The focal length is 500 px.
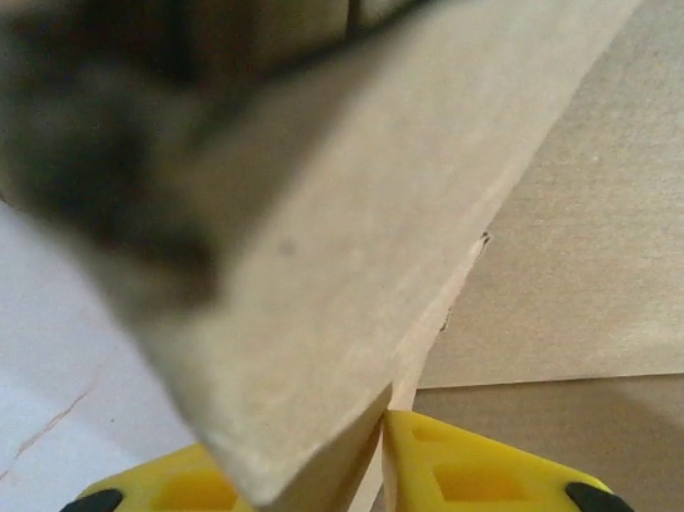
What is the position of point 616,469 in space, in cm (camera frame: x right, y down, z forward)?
(8.2, 6.4, 14.9)

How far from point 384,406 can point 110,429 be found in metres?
0.11

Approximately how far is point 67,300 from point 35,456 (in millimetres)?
53

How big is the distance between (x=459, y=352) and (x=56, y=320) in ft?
0.45

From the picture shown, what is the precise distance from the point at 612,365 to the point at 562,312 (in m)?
0.04

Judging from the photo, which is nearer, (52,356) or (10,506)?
(10,506)

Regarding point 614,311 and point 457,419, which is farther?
point 457,419

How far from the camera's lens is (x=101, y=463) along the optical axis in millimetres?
148

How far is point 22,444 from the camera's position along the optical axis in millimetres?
151

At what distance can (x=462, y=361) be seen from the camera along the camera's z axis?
151mm

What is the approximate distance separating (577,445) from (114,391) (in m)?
0.15

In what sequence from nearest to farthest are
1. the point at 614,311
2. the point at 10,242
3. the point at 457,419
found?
the point at 614,311
the point at 457,419
the point at 10,242

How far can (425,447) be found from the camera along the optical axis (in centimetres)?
7.5

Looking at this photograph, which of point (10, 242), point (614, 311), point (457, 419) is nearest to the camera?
point (614, 311)

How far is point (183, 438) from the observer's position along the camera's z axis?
153 mm

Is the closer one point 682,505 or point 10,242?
point 682,505

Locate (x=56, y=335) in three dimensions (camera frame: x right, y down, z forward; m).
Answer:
(-0.099, 0.028, 0.169)

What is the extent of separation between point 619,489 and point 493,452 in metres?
0.10

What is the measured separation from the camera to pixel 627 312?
13.3 centimetres

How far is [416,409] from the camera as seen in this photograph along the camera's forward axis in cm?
15.8

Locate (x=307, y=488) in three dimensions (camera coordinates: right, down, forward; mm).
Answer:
(-5, 31, 66)

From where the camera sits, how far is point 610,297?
0.13 meters

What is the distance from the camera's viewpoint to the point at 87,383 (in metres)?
0.16
